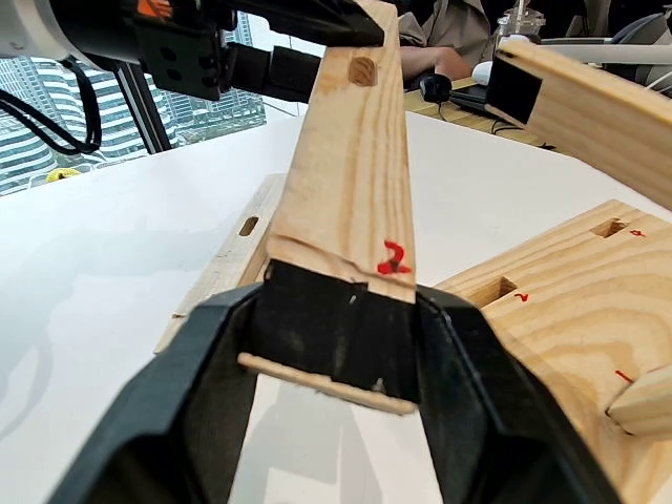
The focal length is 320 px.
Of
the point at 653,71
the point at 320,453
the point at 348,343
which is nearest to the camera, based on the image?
the point at 348,343

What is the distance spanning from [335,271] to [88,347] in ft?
0.73

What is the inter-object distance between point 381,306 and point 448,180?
1.105 ft

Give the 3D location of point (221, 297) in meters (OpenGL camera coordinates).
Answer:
(-0.030, -0.007, -0.085)

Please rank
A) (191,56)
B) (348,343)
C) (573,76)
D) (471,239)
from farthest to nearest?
(471,239), (191,56), (573,76), (348,343)

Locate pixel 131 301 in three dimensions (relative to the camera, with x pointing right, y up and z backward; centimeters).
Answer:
(-15.9, -2.4, -25.0)

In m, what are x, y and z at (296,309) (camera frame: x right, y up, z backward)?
(-0.010, -0.010, -0.081)

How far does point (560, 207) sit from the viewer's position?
1.056 ft

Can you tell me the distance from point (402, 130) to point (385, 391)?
3.76 inches

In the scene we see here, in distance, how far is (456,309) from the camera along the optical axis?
0.08m

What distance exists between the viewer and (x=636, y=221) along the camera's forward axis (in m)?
0.26

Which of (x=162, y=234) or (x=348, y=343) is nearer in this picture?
(x=348, y=343)

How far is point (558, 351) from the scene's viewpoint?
0.566 ft

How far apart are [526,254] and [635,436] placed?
4.97 inches

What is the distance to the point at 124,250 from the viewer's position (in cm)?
30.1

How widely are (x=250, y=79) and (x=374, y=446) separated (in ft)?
0.67

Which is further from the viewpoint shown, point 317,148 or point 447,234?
point 447,234

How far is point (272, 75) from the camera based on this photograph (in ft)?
0.57

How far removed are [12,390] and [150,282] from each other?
0.11 meters

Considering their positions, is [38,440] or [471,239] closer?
[38,440]

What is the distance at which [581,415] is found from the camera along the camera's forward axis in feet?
0.48

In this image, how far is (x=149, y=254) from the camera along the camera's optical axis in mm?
295

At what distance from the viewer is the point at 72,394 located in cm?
19.4
